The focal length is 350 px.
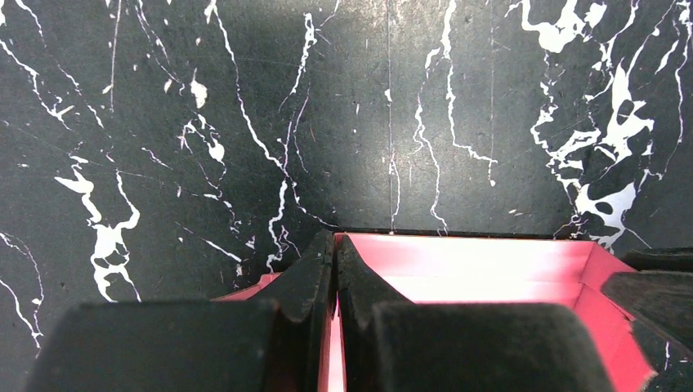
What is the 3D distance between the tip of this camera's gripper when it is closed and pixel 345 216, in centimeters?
1.2

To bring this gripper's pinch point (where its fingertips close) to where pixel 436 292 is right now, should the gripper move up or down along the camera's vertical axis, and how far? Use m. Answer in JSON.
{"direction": "down", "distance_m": 0.026}

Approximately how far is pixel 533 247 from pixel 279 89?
0.129 metres

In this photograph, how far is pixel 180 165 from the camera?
0.451ft

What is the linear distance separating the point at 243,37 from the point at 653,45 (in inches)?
5.96

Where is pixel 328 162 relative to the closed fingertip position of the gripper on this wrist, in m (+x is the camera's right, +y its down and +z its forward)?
(-0.002, -0.033, -0.009)

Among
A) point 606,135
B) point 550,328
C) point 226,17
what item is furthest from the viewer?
point 606,135

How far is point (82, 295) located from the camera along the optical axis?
0.516 feet

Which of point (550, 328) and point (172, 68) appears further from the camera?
point (172, 68)

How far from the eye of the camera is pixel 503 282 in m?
0.166

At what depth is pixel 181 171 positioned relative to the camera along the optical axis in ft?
0.454

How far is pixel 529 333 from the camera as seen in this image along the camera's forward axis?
0.104ft

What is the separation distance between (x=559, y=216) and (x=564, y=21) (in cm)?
8.0

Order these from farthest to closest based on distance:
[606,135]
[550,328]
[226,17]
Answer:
[606,135], [226,17], [550,328]

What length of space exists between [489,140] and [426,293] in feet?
0.244

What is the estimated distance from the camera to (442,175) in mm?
146

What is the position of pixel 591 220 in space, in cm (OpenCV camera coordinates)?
(11.5, 1.0, 16.0)

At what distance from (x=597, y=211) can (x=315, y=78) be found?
5.43 inches

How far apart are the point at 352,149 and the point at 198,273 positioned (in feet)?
0.287

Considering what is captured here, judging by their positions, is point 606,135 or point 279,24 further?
point 606,135

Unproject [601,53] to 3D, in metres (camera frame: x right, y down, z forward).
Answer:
(0.098, -0.055, 0.131)

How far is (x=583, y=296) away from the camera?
0.169 meters

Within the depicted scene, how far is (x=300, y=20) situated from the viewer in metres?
0.121

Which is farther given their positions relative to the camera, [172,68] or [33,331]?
[33,331]

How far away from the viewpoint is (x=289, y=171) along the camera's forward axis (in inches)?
5.57

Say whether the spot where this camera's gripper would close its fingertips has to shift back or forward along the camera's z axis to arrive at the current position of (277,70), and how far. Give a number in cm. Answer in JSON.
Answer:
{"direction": "back", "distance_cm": 2.3}

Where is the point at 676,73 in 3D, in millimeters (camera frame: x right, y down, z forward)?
(131, -49, 136)
